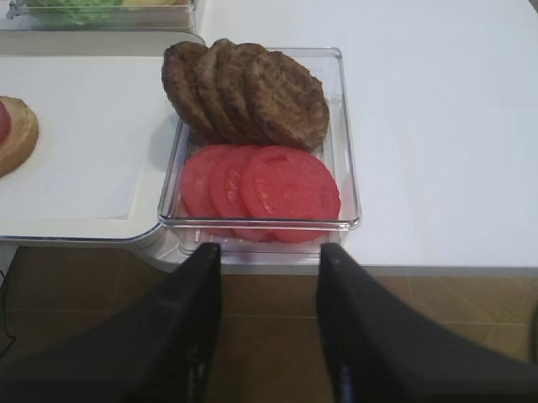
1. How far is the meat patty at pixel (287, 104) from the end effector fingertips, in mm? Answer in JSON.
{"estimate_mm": 239}
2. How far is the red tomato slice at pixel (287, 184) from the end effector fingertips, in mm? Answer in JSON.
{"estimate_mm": 193}
